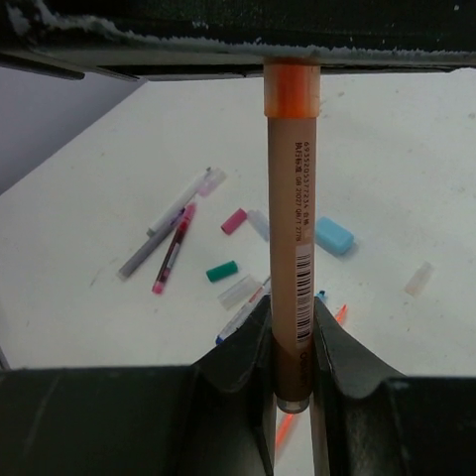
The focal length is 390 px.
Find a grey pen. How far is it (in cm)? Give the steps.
Pixel: (156, 238)
Opposite edges: (120, 277), (184, 210)
Apparent size = √((184 − 120)² + (277 − 210)²) = 93 px
Real size ≈ 10.1 cm
Distance = focal length × real size ÷ apparent size = 390 × 10.1 ÷ 93 = 42.4 cm
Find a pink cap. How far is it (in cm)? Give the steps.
Pixel: (238, 217)
Opposite edges: (224, 231), (244, 211)
Apparent size = √((244 − 224)² + (231 − 211)²) = 28 px
Real size ≈ 3.0 cm
Distance = focal length × real size ÷ apparent size = 390 × 3.0 ÷ 28 = 41.8 cm
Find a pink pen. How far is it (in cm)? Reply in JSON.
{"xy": [170, 260], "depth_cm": 41.9}
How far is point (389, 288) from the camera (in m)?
0.353
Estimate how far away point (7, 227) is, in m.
0.517
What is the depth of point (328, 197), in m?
0.421
